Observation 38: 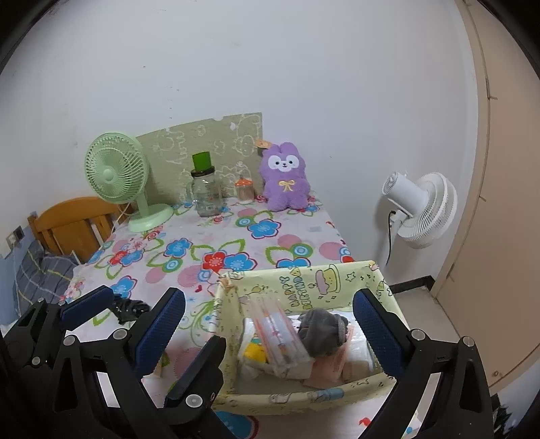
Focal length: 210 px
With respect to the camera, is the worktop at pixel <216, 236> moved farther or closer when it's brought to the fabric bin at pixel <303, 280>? closer
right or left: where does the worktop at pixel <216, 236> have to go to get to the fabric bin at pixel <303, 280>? right
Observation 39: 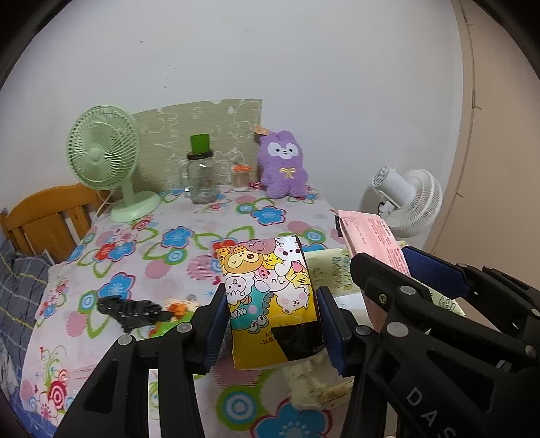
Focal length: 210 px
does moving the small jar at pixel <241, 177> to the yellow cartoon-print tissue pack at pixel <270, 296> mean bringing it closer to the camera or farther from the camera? closer
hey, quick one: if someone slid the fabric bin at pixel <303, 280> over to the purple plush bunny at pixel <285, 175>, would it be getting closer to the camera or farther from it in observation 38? farther
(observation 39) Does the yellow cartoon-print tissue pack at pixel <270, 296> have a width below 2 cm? no
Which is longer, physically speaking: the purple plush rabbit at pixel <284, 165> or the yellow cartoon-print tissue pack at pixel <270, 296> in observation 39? purple plush rabbit
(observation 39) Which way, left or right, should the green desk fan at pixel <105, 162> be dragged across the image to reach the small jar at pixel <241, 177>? right
